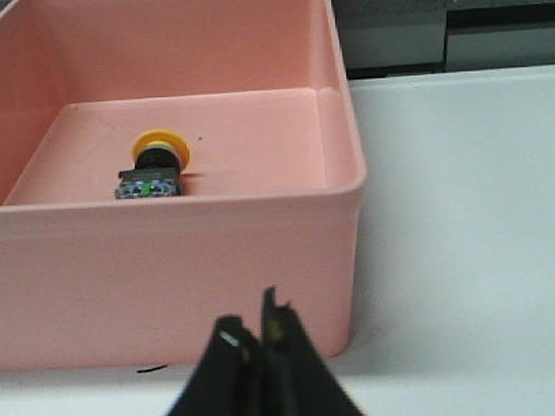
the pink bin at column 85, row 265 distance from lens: 283 mm
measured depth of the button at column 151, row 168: 419 mm
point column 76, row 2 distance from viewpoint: 522 mm
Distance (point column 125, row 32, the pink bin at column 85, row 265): 305 mm
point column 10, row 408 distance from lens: 314 mm
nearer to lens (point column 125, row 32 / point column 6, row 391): point column 6, row 391
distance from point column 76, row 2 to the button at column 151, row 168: 189 mm
